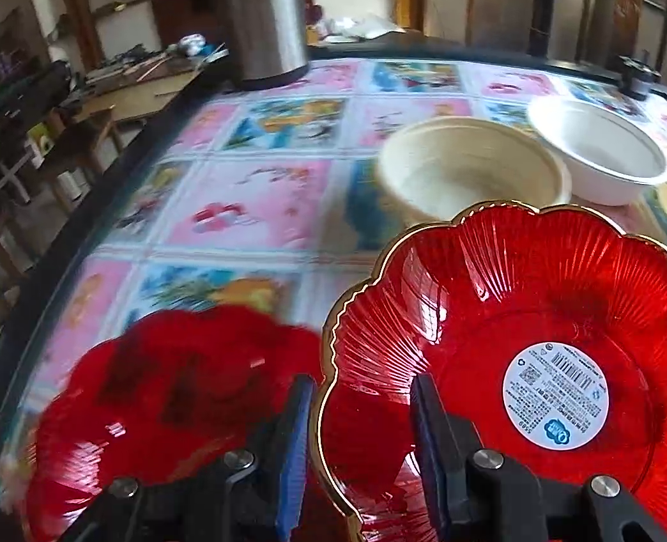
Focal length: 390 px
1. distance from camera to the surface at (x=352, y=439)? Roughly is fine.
That's 11 cm.
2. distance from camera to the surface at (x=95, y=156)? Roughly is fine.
That's 120 cm.
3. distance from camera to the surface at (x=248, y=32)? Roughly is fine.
That's 46 cm.
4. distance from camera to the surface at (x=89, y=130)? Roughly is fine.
That's 130 cm.
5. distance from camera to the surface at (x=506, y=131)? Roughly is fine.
That's 29 cm.
